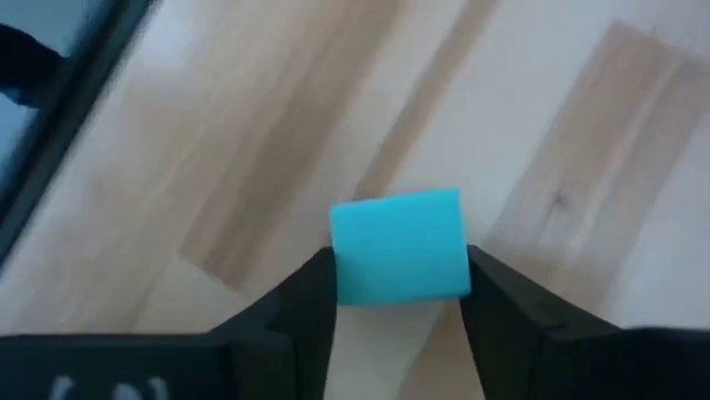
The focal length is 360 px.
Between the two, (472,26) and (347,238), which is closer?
(347,238)

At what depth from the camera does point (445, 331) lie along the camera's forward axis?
118 mm

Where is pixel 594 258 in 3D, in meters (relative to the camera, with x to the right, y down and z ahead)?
(0.074, 0.018, 0.113)

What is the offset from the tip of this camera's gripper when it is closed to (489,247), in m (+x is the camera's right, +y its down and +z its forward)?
(0.032, -0.003, 0.009)

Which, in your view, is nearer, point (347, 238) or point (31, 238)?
point (347, 238)

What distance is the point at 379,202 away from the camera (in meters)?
0.097

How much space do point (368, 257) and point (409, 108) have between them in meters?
0.057

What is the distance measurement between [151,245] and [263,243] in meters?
0.045

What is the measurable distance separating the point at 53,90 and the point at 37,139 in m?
0.021

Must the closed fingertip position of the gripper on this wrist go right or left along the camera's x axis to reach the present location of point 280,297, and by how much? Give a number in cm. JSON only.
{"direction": "left", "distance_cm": 2.7}

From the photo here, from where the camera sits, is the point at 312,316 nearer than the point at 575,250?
Yes

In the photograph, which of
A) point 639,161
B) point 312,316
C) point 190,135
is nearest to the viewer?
point 312,316

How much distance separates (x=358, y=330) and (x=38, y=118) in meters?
0.153

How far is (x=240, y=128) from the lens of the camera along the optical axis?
5.23 inches

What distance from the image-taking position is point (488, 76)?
122mm

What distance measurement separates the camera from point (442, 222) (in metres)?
0.094

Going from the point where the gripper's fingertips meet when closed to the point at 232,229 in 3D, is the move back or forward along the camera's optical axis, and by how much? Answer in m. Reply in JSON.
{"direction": "forward", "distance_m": 0.021}

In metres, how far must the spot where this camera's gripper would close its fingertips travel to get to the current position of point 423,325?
0.026

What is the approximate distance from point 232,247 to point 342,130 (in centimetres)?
5.8

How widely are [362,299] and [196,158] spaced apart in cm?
8.5

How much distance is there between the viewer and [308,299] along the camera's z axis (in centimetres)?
7.5

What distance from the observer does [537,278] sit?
11.5cm

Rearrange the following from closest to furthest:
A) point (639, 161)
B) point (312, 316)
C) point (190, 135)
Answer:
point (312, 316) → point (639, 161) → point (190, 135)

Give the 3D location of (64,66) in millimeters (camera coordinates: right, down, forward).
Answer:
(-120, -55, 143)

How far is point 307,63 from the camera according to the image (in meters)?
0.131

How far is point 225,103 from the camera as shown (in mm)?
134

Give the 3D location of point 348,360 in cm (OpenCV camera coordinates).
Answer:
(-0.4, 5.4, 12.1)
